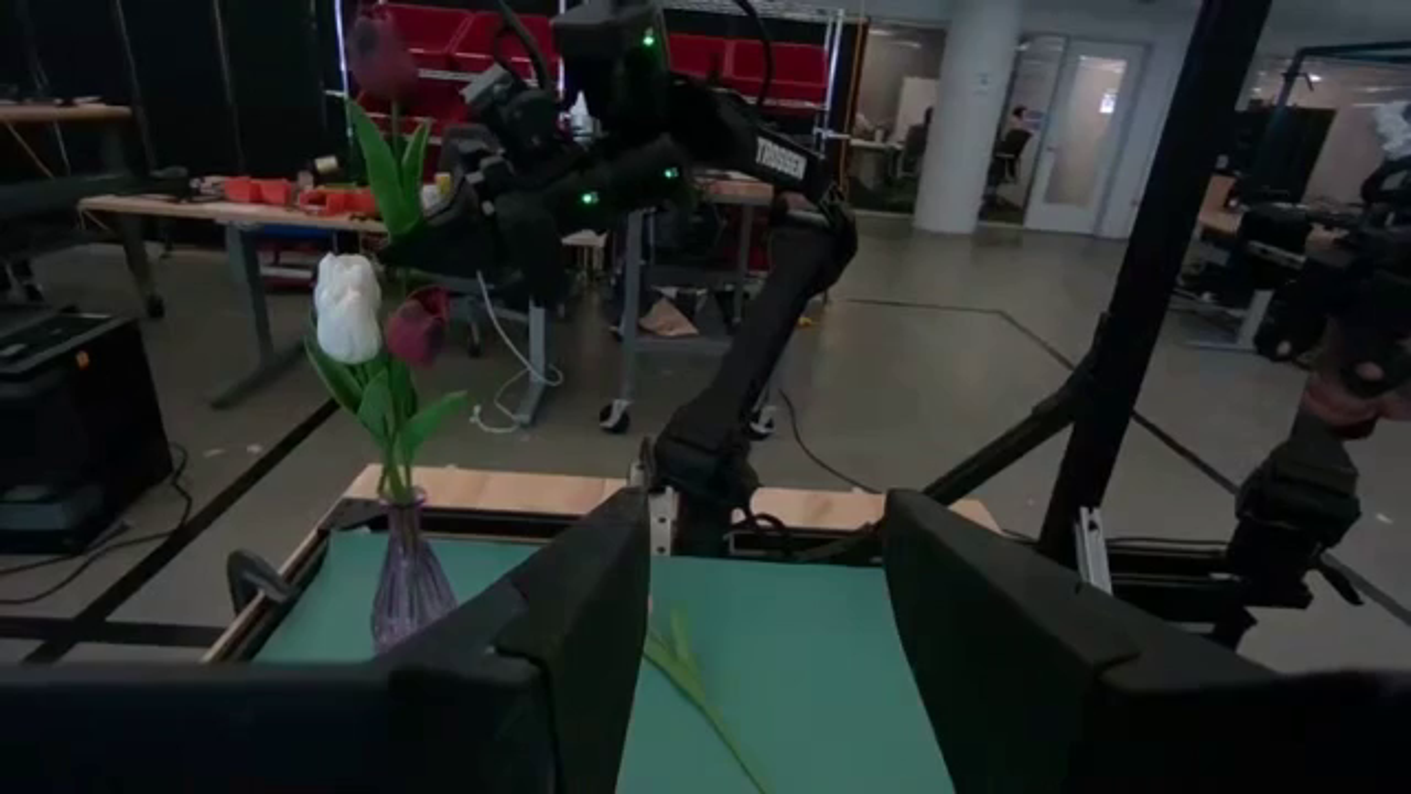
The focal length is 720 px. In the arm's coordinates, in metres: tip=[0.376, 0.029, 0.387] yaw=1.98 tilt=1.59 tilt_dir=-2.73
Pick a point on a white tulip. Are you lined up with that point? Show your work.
White tulip: at (345, 312)
Spot straight below the gripper: below the image
Offset right in the image: about -0.223 m
Offset up in the image: about 0.316 m
Image right, in the arm's axes = (cos(yaw), sin(yaw)) = (cos(1.98), sin(1.98)) = (-0.398, 0.917)
Image up, in the arm's axes = (-sin(yaw), cos(yaw)) = (-0.917, -0.398)
Move = offset right * image right + offset up * image up = -0.223 * (-0.398, 0.917) + 0.316 * (-0.917, -0.398) = (-0.201, -0.330) m
Target = tip + move = (0.376, 0.029) + (-0.201, -0.330) = (0.175, -0.301) m
Length of the move = sqrt((-0.201)^2 + (-0.330)^2) = 0.386 m
Lined up (within 0.02 m)? 0.386 >= 0.02, so no
